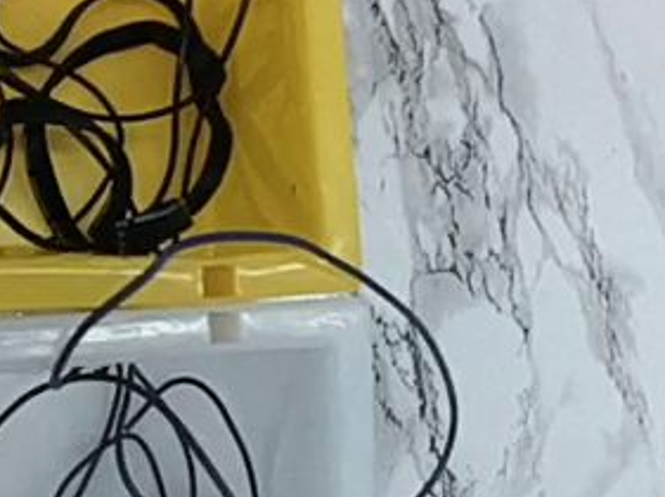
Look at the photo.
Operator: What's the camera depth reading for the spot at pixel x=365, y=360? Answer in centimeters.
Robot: 18 centimeters
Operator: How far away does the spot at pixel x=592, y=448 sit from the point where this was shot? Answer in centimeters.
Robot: 31 centimeters
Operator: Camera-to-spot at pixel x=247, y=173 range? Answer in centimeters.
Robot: 21 centimeters
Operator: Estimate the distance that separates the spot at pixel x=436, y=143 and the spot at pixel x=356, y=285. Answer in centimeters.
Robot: 12 centimeters
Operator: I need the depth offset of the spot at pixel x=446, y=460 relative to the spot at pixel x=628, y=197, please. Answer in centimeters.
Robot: -5 centimeters
